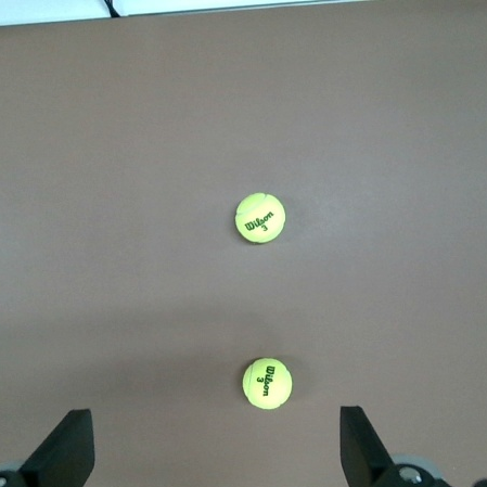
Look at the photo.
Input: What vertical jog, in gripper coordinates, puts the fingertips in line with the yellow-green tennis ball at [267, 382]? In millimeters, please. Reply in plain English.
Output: Go 146 mm down.
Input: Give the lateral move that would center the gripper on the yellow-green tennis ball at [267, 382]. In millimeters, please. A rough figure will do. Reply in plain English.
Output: 45 mm to the right, approximately.
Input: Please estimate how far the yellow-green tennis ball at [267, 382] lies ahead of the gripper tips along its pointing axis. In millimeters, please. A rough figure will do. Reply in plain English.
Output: 381 mm forward.
